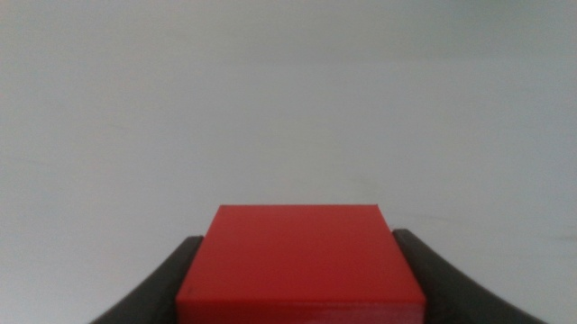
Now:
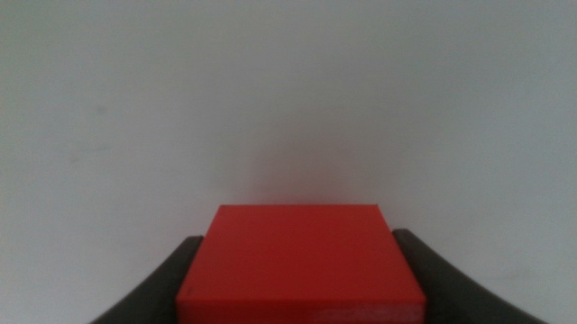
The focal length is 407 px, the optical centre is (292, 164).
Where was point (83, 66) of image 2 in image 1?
[515, 20]
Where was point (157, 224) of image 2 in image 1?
[533, 128]
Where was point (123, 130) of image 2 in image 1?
[528, 64]
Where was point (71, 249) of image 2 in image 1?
[472, 143]
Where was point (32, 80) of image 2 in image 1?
[480, 27]
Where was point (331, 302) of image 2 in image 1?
moved
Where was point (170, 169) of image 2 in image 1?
[552, 91]
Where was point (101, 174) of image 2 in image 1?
[506, 92]
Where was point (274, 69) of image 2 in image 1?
out of view
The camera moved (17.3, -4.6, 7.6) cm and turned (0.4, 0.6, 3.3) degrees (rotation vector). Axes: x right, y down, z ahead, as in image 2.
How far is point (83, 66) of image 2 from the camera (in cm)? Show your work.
Match in image 1: (515, 20)
Lens distortion: small
Corrected for the turn = (515, 20) rotated by (-0.4, -0.6, -3.3) degrees = (500, 12)
Shift in x = 500 - 83 = 417 px
Pixels from centre = 500 - 292 = 208 px
Depth = (focal length · move right - pixels from centre · move ahead) / shift = (407 · 17.3 - 208 · 7.6) / 417 = (7041.1 - 1580.8) / 417 = 5460.3 / 417 = 13.1 cm
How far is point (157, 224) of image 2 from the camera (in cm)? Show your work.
Match in image 1: (533, 128)
Lens distortion: small
Corrected for the turn = (533, 128) rotated by (-0.4, -0.6, -3.3) degrees = (525, 117)
Shift in x = 525 - 157 = 368 px
Pixels from centre = 525 - 292 = 233 px
Depth = (focal length · move right - pixels from centre · move ahead) / shift = (407 · 17.3 - 233 · 7.6) / 368 = (7041.1 - 1770.8) / 368 = 5270.3 / 368 = 14.3 cm
